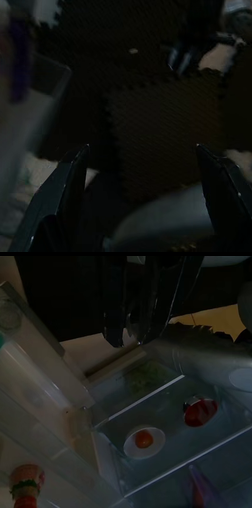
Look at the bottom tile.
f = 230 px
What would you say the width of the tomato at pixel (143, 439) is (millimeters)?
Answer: 62 millimeters.
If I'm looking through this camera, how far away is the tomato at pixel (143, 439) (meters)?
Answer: 0.774 meters.
